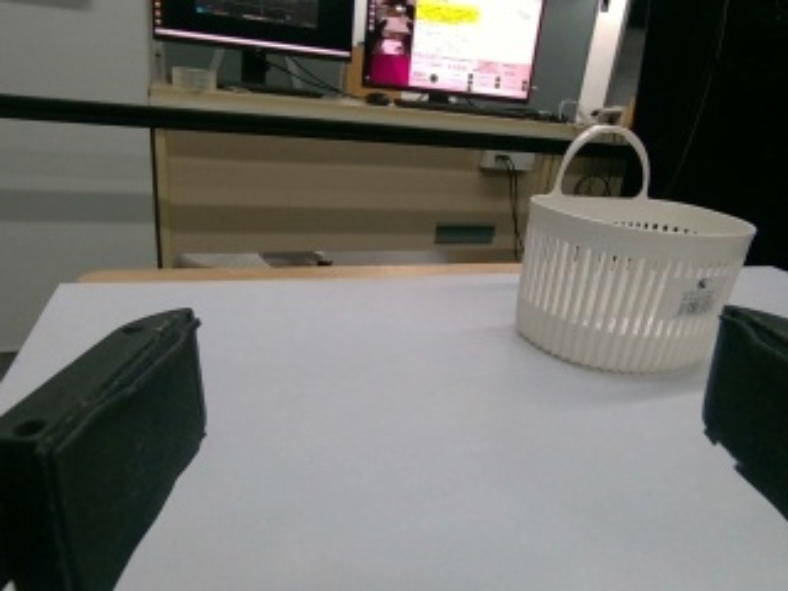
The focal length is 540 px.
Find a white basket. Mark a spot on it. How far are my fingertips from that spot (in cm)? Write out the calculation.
Where the fingertips would meet: pixel (440, 330), depth ≈ 11.4 cm
White basket: pixel (631, 264), depth ≈ 33.0 cm
Ahead = object depth - fingertip depth = 33.0 - 11.4 = 21.6 cm
Right of the fingertips ≈ 13.7 cm
Down from the fingertips ≈ -2.7 cm
Total distance = √(ahead² + right² + down²) = √(21.6² + 13.7² + (-2.7)²) = 25.7 cm
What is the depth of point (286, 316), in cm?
39.8
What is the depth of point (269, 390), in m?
0.301
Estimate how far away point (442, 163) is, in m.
1.589
